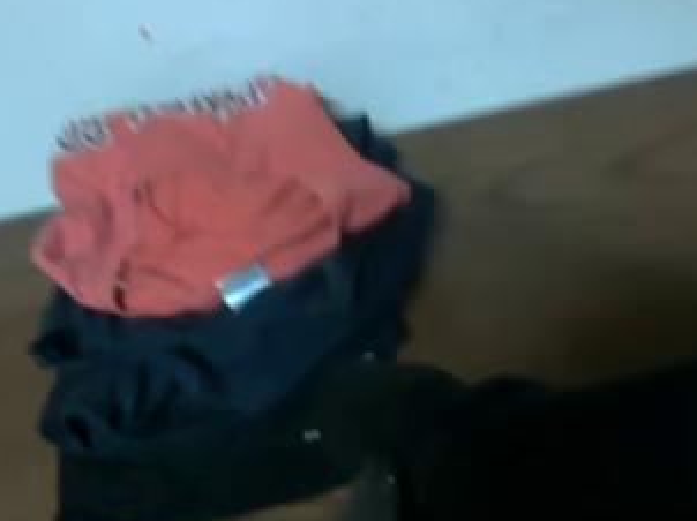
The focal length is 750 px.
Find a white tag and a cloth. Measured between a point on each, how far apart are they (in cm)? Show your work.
White tag: pixel (241, 284), depth ~ 50.5 cm
Cloth: pixel (215, 183), depth ~ 53.8 cm
Offset in the image plane ~ 7.5 cm
Depth offset = 53.8 - 50.5 = 3.3 cm
Total distance = sqrt(offset in the image plane**2 + depth offset**2) = sqrt(7.5**2 + 3.3**2) = 8.2 cm
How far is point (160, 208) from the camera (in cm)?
53.2
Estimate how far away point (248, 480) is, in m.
0.524
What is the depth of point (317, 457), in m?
0.522
